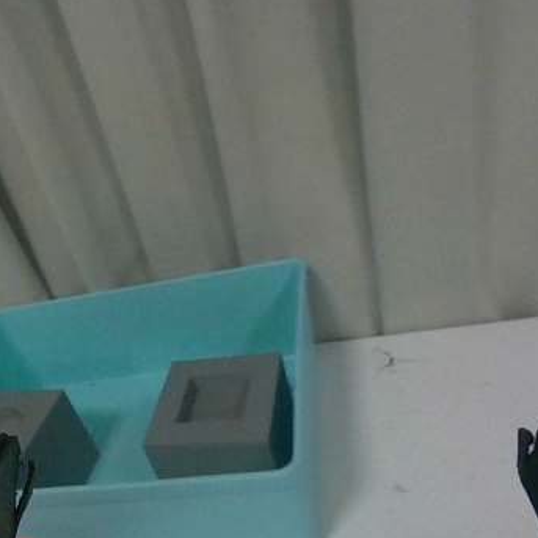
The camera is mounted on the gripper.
Q1. How far are the tips of the gripper jaws from the square-recess cube at (221, 418) in cm? A rough figure will do.
A1. From the end effector fingertips to the square-recess cube at (221, 418) it is 35 centimetres.

